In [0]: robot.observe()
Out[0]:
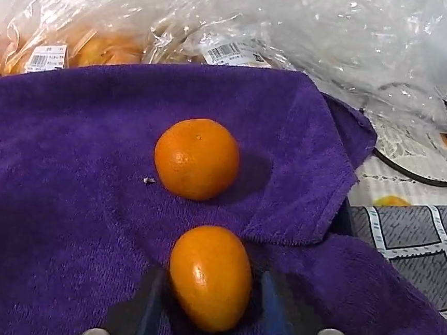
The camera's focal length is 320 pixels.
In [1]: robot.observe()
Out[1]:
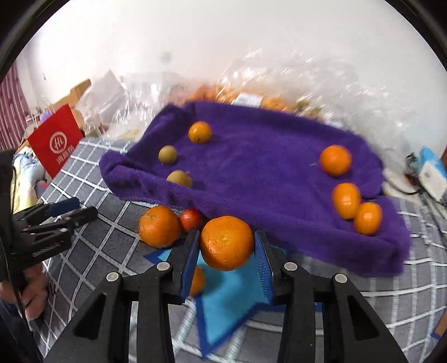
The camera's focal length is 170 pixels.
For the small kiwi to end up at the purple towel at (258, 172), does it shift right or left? right
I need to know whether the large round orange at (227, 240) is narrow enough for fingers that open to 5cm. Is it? yes
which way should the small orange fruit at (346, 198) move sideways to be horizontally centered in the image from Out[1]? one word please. left
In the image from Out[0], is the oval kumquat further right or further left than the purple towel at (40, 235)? right
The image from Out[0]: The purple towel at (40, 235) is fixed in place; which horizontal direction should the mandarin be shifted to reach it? left
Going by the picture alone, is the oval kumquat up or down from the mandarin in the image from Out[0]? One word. down
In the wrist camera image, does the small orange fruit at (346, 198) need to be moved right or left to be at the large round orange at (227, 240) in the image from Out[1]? left
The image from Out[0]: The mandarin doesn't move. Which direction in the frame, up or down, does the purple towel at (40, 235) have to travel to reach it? up
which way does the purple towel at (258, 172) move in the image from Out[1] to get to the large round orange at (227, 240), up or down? down
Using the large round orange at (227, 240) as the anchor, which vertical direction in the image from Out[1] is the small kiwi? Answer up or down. up
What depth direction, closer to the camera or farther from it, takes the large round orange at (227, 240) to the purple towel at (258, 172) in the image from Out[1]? farther
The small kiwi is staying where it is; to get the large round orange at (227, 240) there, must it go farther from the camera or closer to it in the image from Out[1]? farther
